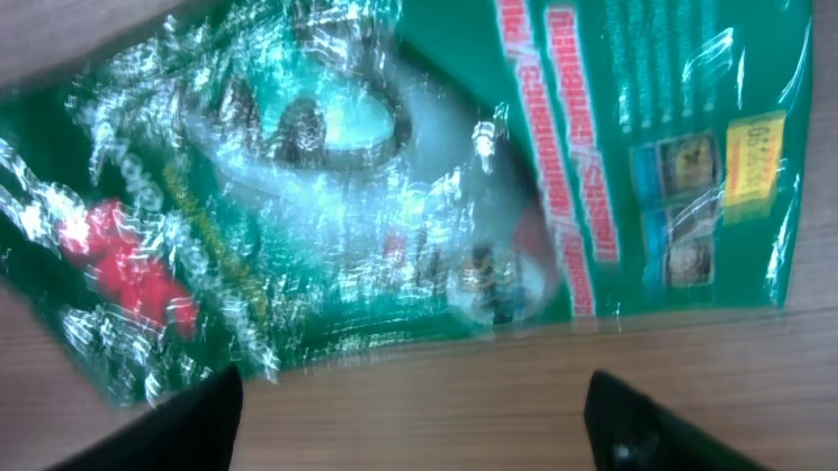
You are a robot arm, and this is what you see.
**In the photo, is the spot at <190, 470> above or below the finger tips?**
below

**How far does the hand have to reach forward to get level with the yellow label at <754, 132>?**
about 3.3 centimetres

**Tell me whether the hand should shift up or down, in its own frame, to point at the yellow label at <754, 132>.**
up

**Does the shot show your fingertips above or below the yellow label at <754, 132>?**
below

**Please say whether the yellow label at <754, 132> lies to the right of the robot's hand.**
yes

